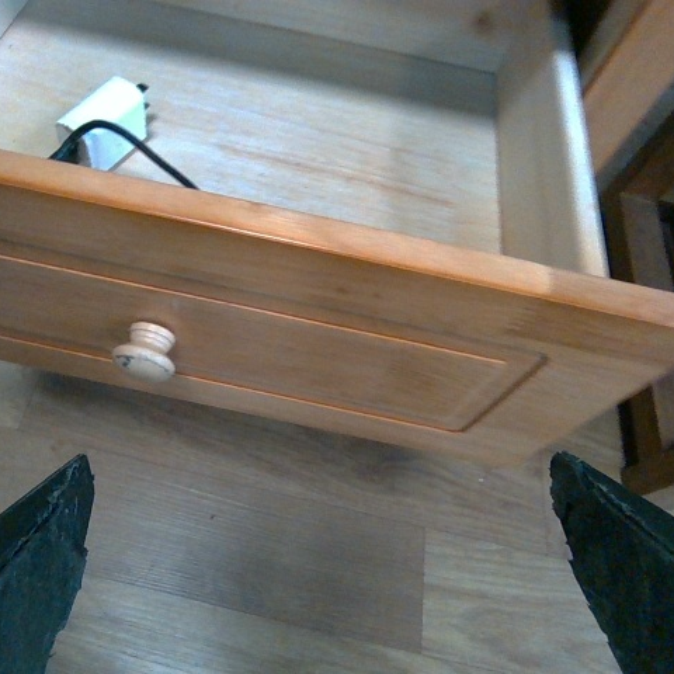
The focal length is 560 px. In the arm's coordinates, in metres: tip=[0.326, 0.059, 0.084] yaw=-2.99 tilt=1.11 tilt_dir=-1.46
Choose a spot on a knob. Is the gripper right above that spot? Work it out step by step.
Knob: at (142, 353)
Going straight down, the gripper lands at: (231, 656)
Error right in the picture ~ -0.049 m
Error up in the picture ~ 0.079 m
Picture right, in the arm's axes = (cos(yaw), sin(yaw)) = (cos(-2.99), sin(-2.99)) = (-0.989, -0.151)
Picture up, in the arm's axes = (-sin(yaw), cos(yaw)) = (0.151, -0.989)
Move = error right * picture right + error up * picture up = -0.049 * (-0.989, -0.151) + 0.079 * (0.151, -0.989) = (0.060, -0.071) m
New position = tip + move = (0.326, 0.059) + (0.060, -0.071) = (0.386, -0.012) m
Distance to move = sqrt(0.060**2 + (-0.071)**2) = 0.093 m
Lined up (within 0.02 m)? 0.093 >= 0.02, so no
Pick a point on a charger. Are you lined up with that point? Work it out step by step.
Charger: at (104, 114)
Going straight down, the gripper lands at: (231, 656)
Error right in the picture ~ -0.089 m
Error up in the picture ~ 0.231 m
Picture right, in the arm's axes = (cos(yaw), sin(yaw)) = (cos(-2.99), sin(-2.99)) = (-0.989, -0.151)
Picture up, in the arm's axes = (-sin(yaw), cos(yaw)) = (0.151, -0.989)
Move = error right * picture right + error up * picture up = -0.089 * (-0.989, -0.151) + 0.231 * (0.151, -0.989) = (0.123, -0.215) m
New position = tip + move = (0.326, 0.059) + (0.123, -0.215) = (0.449, -0.156) m
Distance to move = sqrt(0.123**2 + (-0.215)**2) = 0.248 m
Lined up (within 0.02 m)? 0.248 >= 0.02, so no
